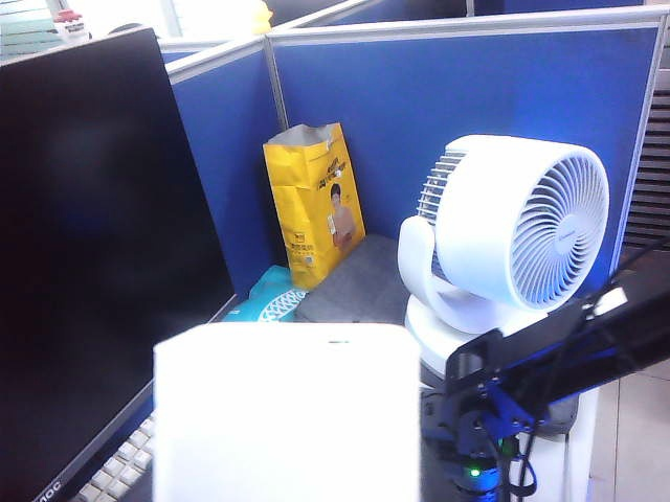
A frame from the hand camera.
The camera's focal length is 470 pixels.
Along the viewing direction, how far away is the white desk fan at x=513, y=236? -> Depth: 48.3 centimeters.
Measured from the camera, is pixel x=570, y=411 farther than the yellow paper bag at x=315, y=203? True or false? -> false
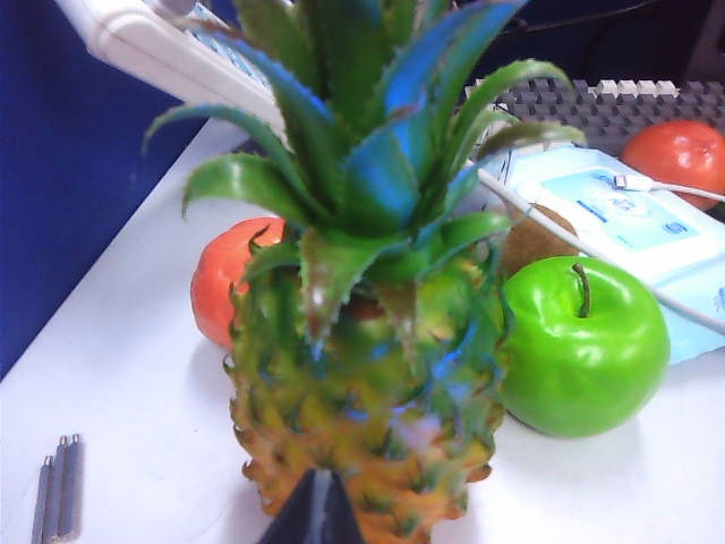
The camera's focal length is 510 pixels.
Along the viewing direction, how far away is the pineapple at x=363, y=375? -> Depth: 14.1 centimeters.
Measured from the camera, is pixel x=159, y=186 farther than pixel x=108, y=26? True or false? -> true
